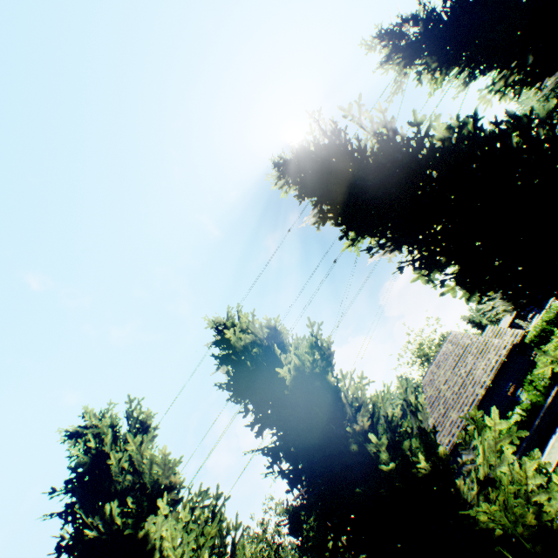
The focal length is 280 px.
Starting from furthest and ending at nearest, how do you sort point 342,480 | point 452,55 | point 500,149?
1. point 452,55
2. point 500,149
3. point 342,480

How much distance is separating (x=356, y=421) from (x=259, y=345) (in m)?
2.99

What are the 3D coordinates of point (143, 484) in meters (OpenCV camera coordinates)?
(-3.46, 5.24, 7.12)

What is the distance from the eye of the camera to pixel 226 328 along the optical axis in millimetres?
8328

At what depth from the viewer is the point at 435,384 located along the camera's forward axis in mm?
24953

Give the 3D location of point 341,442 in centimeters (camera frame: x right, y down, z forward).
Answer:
(115, 303, 516)

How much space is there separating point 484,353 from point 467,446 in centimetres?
2174

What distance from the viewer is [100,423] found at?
30.2 feet

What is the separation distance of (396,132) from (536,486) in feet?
24.8

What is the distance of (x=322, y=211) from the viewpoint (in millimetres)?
6617

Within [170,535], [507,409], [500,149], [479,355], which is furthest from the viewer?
[479,355]

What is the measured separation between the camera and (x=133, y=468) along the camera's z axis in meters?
7.11

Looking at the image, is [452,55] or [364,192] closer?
[364,192]

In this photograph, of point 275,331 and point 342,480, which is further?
point 275,331

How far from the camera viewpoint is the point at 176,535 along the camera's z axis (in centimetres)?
611

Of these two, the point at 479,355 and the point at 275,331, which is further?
the point at 479,355

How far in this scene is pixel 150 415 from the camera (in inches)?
362

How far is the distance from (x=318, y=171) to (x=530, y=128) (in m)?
4.38

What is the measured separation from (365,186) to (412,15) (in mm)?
7178

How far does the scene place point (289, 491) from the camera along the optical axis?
17.6ft

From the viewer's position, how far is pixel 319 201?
8.01 metres

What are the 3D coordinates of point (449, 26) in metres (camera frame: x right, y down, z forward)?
(4.65, -6.88, 7.61)

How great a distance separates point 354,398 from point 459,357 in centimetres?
2403
